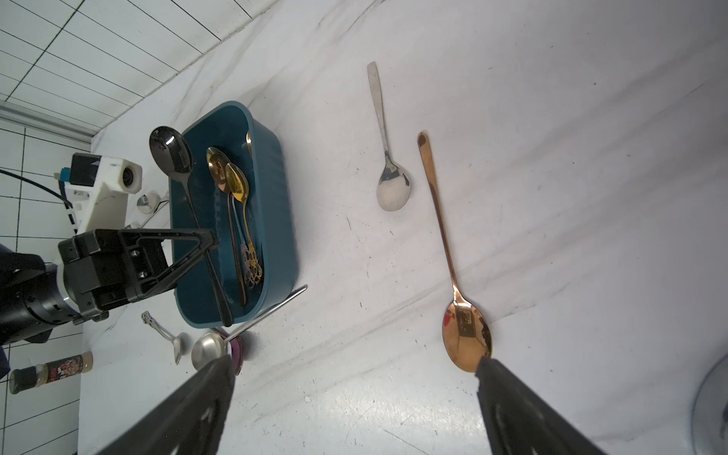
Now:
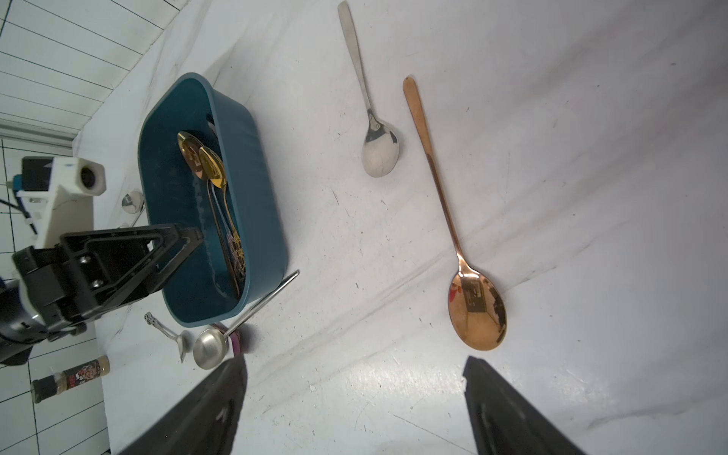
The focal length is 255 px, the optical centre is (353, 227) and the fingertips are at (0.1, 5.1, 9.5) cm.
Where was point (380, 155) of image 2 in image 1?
[393, 192]
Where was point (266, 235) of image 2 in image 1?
[283, 249]
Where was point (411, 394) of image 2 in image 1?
[402, 411]
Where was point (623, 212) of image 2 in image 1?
[591, 265]
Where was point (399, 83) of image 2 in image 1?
[414, 135]
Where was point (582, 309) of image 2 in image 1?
[555, 343]
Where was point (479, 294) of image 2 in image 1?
[470, 321]
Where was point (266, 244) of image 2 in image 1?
[282, 257]
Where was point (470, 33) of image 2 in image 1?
[476, 105]
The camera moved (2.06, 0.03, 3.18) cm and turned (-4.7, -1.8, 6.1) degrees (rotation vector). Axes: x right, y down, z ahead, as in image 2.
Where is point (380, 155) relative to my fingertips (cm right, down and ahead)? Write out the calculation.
In image 1: (393, 192)
Lens distortion: small
With the camera's turn undone = (393, 192) rotated by (4.7, 1.8, -6.1) degrees = (397, 166)
Shift in x = 397 - 380 = 17 px
Pixels from centre = 397 - 353 = 44 px
Depth = (focal length * move right - pixels from centre * move ahead) / shift = (255 * 2.06 - 44 * 3.18) / 17 = (525.3 - 139.92) / 17 = 385.38 / 17 = 22.7 cm
Right of the camera ≈ 2.4 cm
Down from the camera ≈ -6.0 cm
From the fingertips = (right, down, depth) - fingertips = (2.4, -6.0, 22.7) - (0.1, 5.1, 9.5) = (2.3, -11.1, 13.2) cm
If I closed now, would that point be between the fingertips? no
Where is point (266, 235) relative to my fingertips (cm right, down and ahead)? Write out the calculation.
In image 1: (283, 249)
Lens distortion: small
With the camera's turn undone = (283, 249) rotated by (4.7, 1.8, -6.1) degrees = (293, 235)
Shift in x = 293 - 266 = 27 px
Pixels from centre = 293 - 353 = -60 px
Depth = (focal length * move right - pixels from centre * move ahead) / shift = (255 * 2.06 - (-60) * 3.18) / 27 = (525.3 - (-190.8)) / 27 = 716.1 / 27 = 26.5 cm
Right of the camera = (x - centre x) * depth / focal length = (266 - 353) * 26.5 / 255 = -9.0 cm
Down from the camera = (y - centre y) * depth / focal length = (235 - 227) * 26.5 / 255 = 0.8 cm
From the fingertips = (right, down, depth) - fingertips = (-9.0, 0.8, 26.5) - (0.1, 5.1, 9.5) = (-9.1, -4.3, 17.0) cm
If I closed now, would that point be between the fingertips? no
